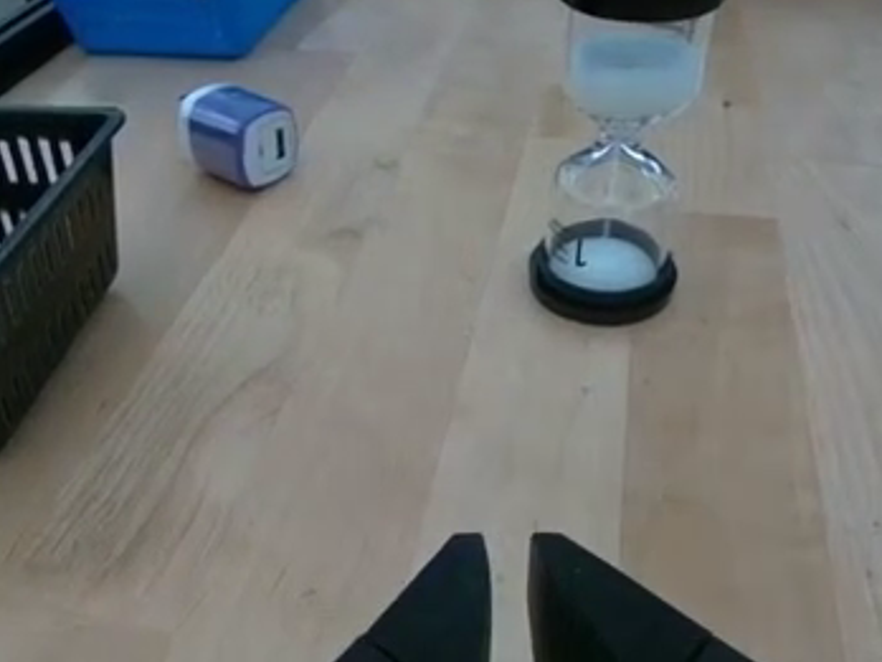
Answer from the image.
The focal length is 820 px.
Prompt: Tell me: left or right, which way does the hourglass near (624,143) have to move in this photo to be in line with the gripper?
Response: left

Prompt: Is 60 mm forward too far, in the sense that the gripper's fingertips would go past the hourglass near (624,143)?
Response: no

Prompt: Which vertical image direction gets the gripper out of the way of the hourglass near (624,143)?
Response: down

